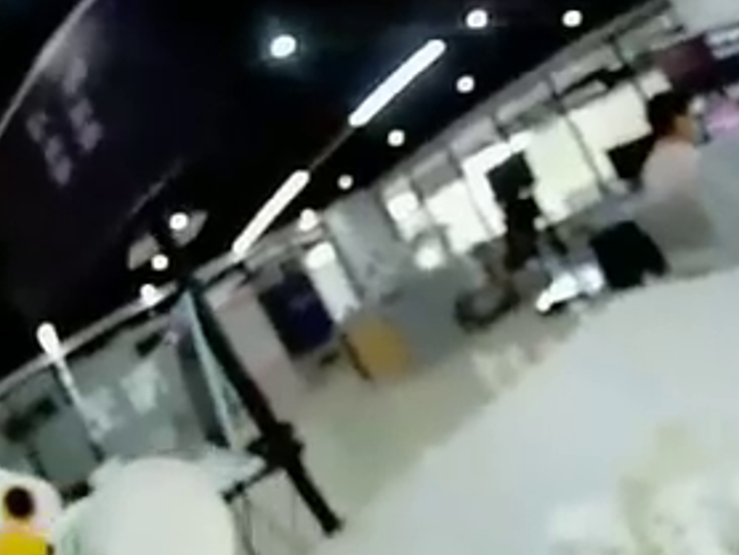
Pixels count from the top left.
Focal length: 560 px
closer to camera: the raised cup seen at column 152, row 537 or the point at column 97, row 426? the raised cup seen at column 152, row 537
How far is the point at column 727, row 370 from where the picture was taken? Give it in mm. 587 millimeters
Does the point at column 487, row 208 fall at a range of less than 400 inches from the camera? yes
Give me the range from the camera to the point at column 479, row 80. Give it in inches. 211.2 inches
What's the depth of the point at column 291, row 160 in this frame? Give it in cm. 534.6 centimeters
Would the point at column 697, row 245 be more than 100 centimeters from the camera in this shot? yes
